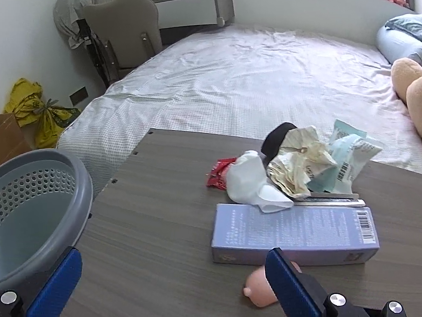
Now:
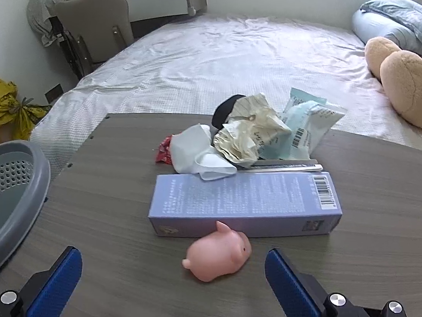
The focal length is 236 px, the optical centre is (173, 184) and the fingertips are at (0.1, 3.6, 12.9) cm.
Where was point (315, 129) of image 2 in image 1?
[356, 163]
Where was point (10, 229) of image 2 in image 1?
[53, 246]
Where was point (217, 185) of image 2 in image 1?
[275, 218]
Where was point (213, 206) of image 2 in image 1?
[272, 238]
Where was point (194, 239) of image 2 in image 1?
[250, 267]
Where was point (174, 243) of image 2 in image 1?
[229, 269]
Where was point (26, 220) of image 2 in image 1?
[71, 237]
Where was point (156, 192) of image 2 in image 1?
[217, 221]
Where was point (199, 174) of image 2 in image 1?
[259, 206]
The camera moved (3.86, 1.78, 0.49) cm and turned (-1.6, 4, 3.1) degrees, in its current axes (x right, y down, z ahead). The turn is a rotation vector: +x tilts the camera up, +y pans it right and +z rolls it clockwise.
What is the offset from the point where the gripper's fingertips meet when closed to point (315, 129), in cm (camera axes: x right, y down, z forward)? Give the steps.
In image 1: (356, 163)
Lens distortion: too large to triangulate
Depth ≈ 21.3 cm
Right of the camera ≈ 15.0 cm
Down from the camera ≈ -5.7 cm
Offset = (right, down, depth) − fingertips = (15.0, -5.7, 21.3) − (0.1, 3.6, 12.9) = (14.9, -9.3, 8.4) cm
If I closed now, would that point be between the fingertips? no
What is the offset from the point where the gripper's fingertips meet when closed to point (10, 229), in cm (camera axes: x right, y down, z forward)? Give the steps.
In image 1: (53, 246)
Lens distortion: too large to triangulate
Depth ≈ 20.4 cm
Right of the camera ≈ -17.5 cm
Down from the camera ≈ 4.9 cm
Offset = (right, down, depth) − fingertips = (-17.5, 4.9, 20.4) − (0.1, 3.6, 12.9) = (-17.6, 1.3, 7.5) cm
If I closed now, would that point be between the fingertips? no
